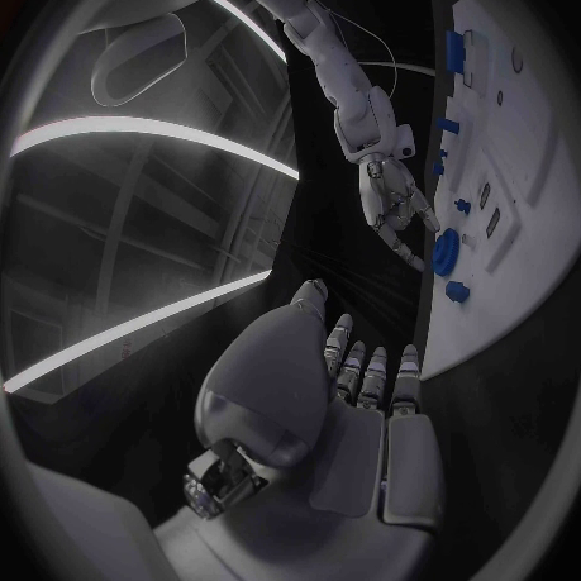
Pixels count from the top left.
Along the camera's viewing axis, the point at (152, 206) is 1.434 meters out.
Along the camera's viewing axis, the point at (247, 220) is 2.370 meters out.
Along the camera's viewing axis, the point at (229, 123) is 1.803 meters out.
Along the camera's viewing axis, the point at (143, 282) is 1.550 meters out.
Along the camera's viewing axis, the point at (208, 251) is 2.170 meters out.
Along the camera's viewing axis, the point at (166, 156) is 1.404 meters out.
